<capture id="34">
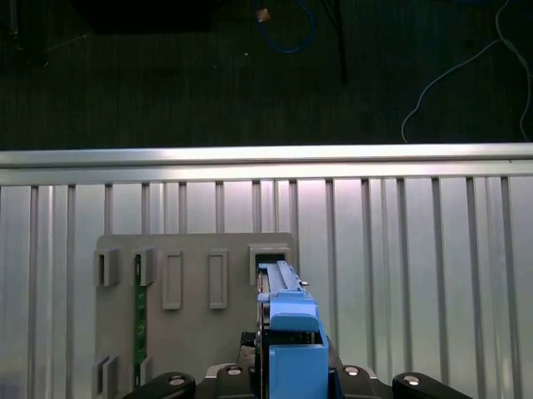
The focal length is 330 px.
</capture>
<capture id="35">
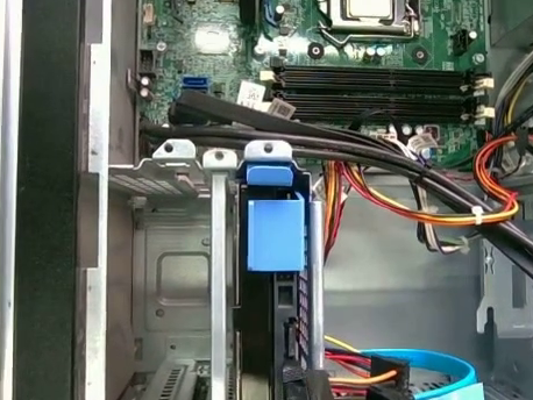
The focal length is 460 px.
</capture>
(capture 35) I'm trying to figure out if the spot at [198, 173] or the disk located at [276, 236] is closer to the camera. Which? the disk located at [276, 236]
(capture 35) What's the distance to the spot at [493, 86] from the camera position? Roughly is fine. 0.31 meters
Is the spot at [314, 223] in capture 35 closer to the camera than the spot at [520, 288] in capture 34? yes
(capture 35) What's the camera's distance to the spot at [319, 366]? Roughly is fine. 0.17 meters
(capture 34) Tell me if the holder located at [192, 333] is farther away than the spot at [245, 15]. no
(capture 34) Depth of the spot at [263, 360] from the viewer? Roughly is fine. 0.12 meters
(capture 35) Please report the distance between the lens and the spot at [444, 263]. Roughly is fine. 0.33 meters
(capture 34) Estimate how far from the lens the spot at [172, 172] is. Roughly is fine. 0.35 meters
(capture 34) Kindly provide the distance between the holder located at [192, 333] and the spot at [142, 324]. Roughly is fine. 0.05 meters
